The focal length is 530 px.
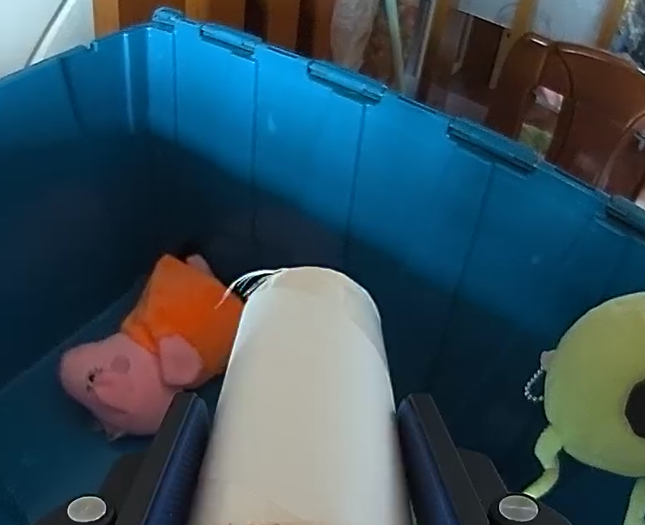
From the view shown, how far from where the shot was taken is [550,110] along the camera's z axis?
1.037 meters

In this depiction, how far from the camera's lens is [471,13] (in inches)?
49.16

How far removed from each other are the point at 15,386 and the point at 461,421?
44.3 centimetres

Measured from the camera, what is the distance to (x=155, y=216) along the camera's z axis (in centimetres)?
56.2

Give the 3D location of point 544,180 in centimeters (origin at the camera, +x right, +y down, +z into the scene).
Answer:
(14.7, -5.4, 32.9)

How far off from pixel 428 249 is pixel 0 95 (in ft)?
1.191

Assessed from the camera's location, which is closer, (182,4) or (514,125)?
(182,4)

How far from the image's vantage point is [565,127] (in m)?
0.998

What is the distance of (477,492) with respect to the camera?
81mm

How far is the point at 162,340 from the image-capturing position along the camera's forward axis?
0.462 m

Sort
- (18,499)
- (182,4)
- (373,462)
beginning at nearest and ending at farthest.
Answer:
(373,462) < (18,499) < (182,4)

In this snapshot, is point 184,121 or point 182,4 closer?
point 184,121

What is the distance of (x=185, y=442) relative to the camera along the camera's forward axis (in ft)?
0.308

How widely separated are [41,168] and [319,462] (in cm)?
42.7

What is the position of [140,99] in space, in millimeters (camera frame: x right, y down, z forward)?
(-176, -159, 479)

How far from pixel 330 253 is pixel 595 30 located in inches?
43.07

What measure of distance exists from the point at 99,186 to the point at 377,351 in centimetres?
43.0

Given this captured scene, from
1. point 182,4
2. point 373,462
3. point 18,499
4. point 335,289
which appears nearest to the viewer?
point 373,462

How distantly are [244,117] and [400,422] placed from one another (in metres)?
0.378

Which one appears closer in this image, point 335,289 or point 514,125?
point 335,289

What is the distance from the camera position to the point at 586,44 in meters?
1.142

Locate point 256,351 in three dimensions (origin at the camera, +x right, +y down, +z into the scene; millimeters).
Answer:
(-15, 21, 122)

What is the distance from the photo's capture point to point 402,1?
103.1 centimetres
